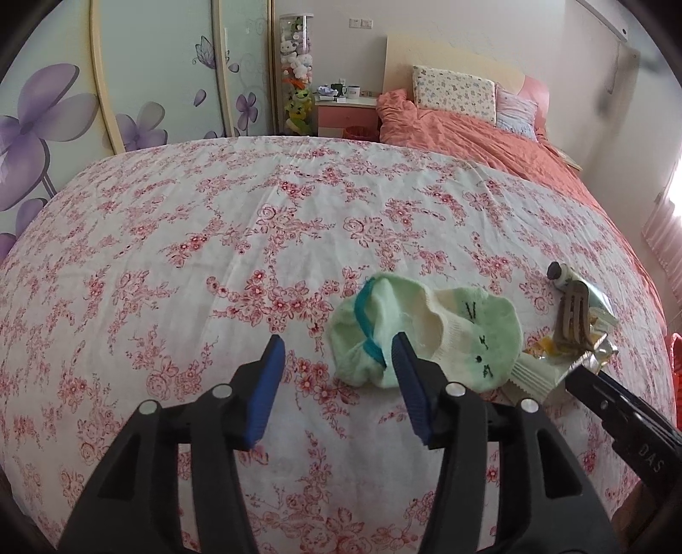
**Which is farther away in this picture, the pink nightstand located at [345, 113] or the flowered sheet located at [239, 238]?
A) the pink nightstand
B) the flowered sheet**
A

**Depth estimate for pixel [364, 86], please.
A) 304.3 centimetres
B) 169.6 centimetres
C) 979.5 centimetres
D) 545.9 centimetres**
B

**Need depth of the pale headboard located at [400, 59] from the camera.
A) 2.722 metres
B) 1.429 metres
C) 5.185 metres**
B

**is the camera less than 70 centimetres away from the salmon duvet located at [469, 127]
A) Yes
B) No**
B

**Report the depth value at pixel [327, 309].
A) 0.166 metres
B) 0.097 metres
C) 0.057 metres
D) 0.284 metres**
A

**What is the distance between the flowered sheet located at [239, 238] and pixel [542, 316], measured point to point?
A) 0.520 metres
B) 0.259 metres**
B

